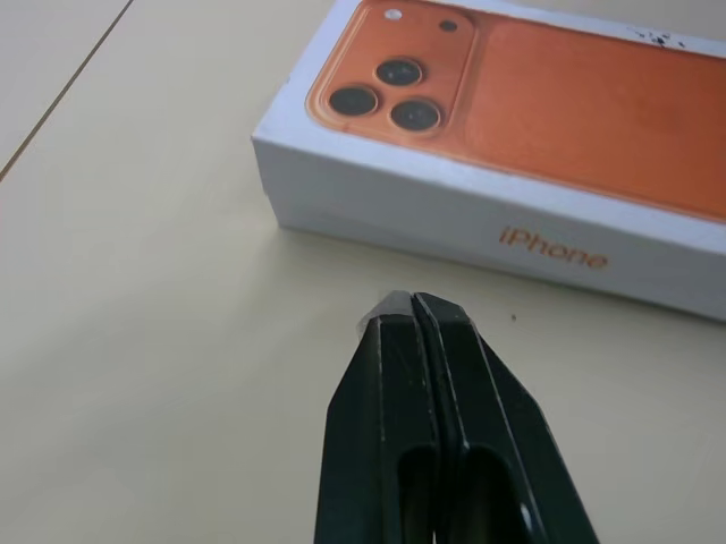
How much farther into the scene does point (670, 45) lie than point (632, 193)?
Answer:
Behind point (632, 193), at a greater camera distance, sits point (670, 45), by 3.3 cm.
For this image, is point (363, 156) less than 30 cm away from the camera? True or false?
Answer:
True
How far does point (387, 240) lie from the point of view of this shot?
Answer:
From the lens, point (387, 240) is about 16.0 cm away.
